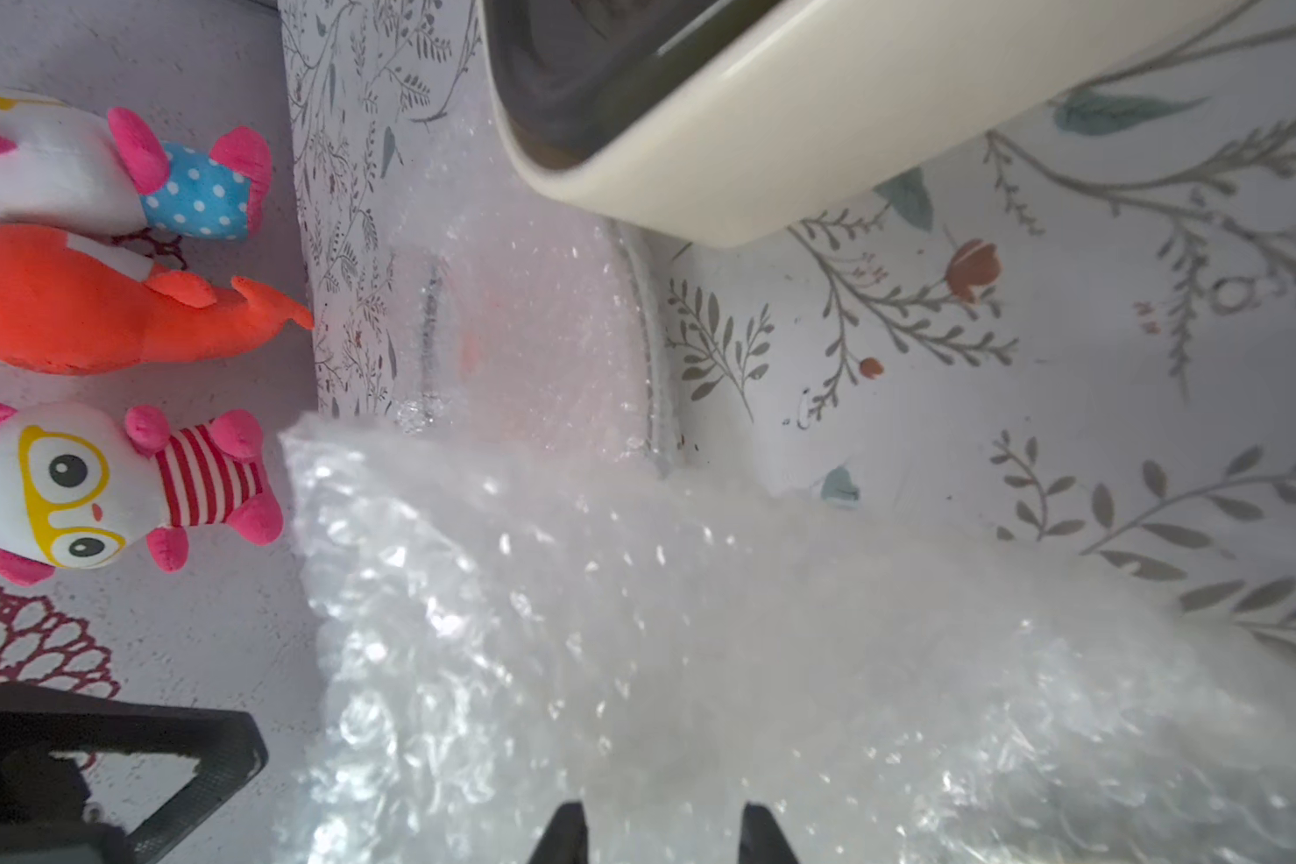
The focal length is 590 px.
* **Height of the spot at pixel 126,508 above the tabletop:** 142 mm
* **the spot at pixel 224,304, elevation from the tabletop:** 63 mm
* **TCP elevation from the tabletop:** 89 mm
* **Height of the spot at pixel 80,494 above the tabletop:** 166 mm
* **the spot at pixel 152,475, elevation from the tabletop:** 124 mm
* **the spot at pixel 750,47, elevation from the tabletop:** 70 mm
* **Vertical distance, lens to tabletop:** 149 mm
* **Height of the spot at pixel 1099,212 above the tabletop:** 0 mm
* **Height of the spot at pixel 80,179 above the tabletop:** 142 mm
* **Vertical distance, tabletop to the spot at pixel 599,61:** 74 mm
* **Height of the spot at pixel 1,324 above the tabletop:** 193 mm
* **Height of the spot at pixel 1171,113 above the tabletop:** 0 mm
